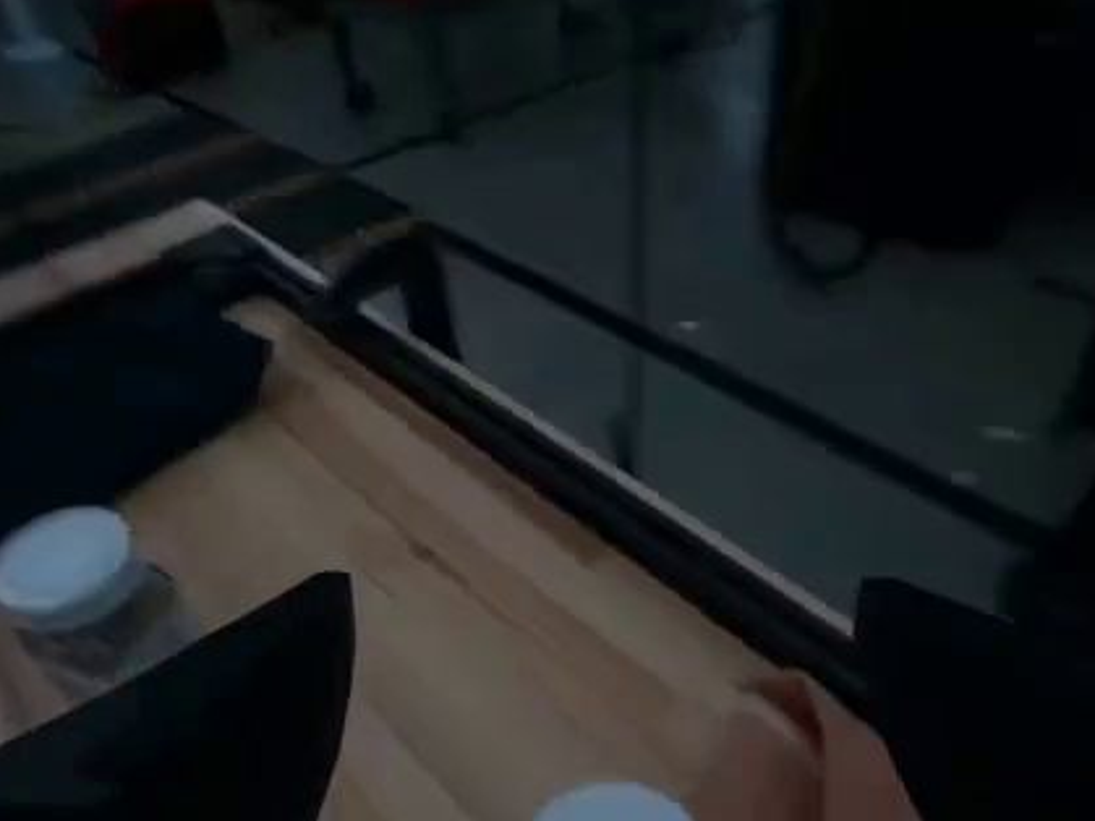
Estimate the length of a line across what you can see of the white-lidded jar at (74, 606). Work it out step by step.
Real size ≈ 4.6 cm
Endpoints: (25, 644), (140, 558)
Size in pixels = √((140 - 25)² + (644 - 558)²) = 144 px
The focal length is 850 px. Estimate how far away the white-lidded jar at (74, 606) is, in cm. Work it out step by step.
Depth = focal length · real size / size in pixels = 850 · 4.6 / 144 = 27.2 cm
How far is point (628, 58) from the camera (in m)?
3.53
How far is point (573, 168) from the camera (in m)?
2.80
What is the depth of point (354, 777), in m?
0.33
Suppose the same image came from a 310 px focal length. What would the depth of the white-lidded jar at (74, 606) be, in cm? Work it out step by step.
Depth = focal length · real size / size in pixels = 310 · 4.6 / 144 = 9.9 cm
